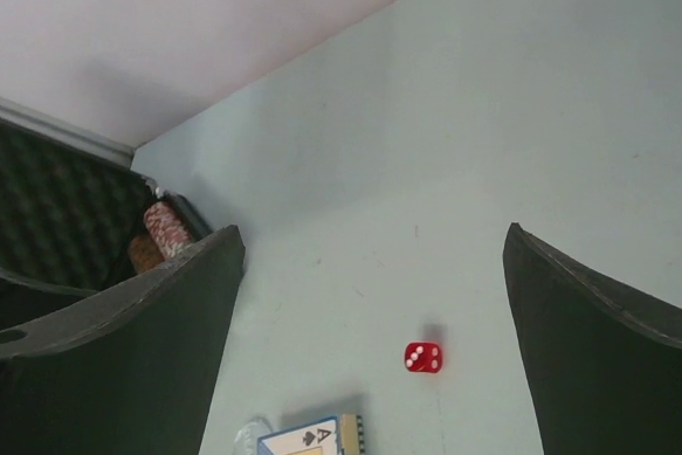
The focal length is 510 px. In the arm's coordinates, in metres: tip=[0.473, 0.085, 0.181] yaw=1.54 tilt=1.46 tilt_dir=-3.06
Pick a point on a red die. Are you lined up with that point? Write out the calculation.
Red die: at (421, 357)
Going straight down, the gripper lands at: (600, 334)
Gap right in the picture ≈ -0.104 m
Gap up in the picture ≈ 0.001 m
Picture right, in the arm's axes = (cos(yaw), sin(yaw)) = (cos(1.54), sin(1.54)) = (0.031, 1.000)
Picture up, in the arm's axes = (-sin(yaw), cos(yaw)) = (-1.000, 0.031)
Move = gap right × picture right + gap up × picture up = -0.104 × (0.031, 1.000) + 0.001 × (-1.000, 0.031) = (-0.004, -0.104) m
Goal = tip + move = (0.473, 0.085) + (-0.004, -0.104) = (0.469, -0.019) m
Distance to move = √((-0.004)² + (-0.104)²) = 0.104 m
Lined up (within 0.02 m)? 0.104 ≥ 0.02, so no
